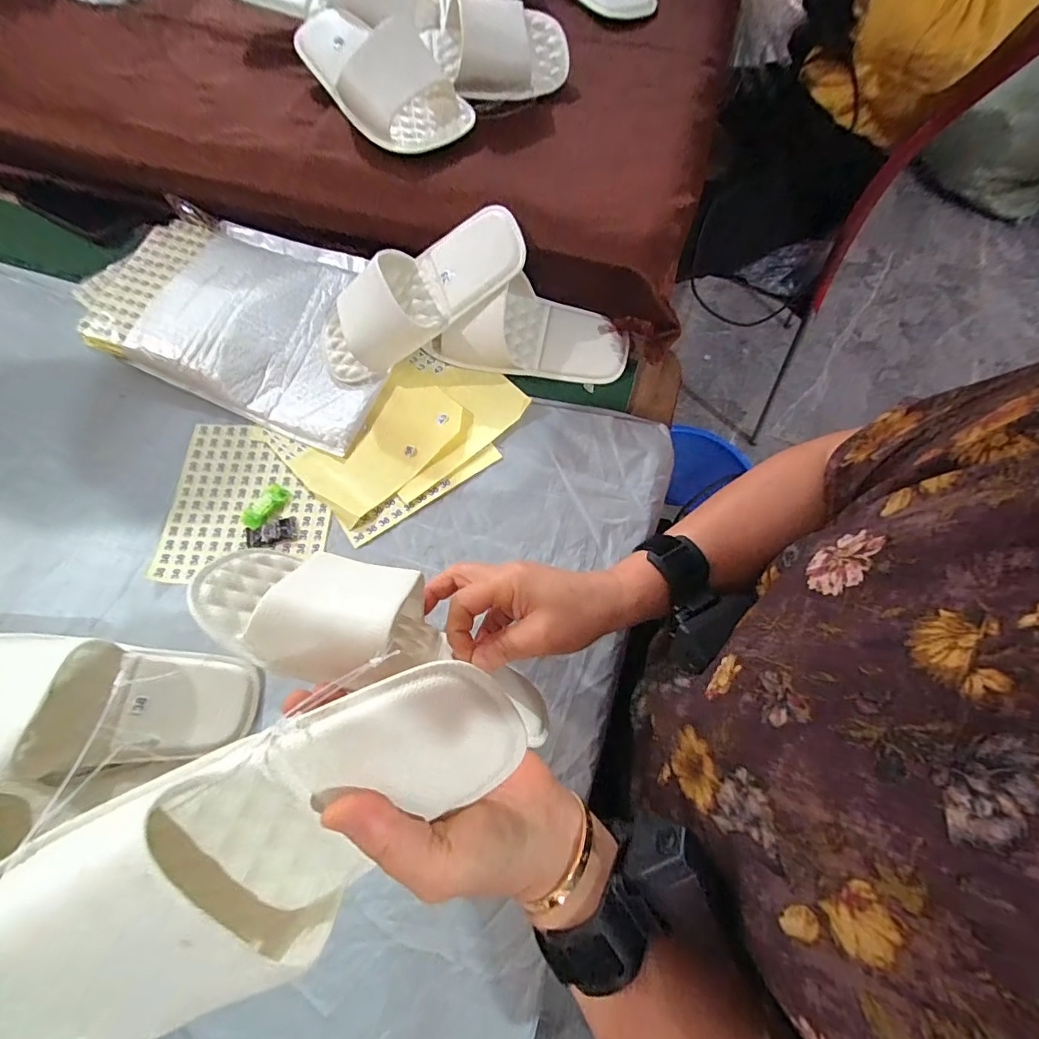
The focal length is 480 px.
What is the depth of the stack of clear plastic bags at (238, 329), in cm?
52.8
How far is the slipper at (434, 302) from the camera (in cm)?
47.7
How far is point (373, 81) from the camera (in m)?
0.47
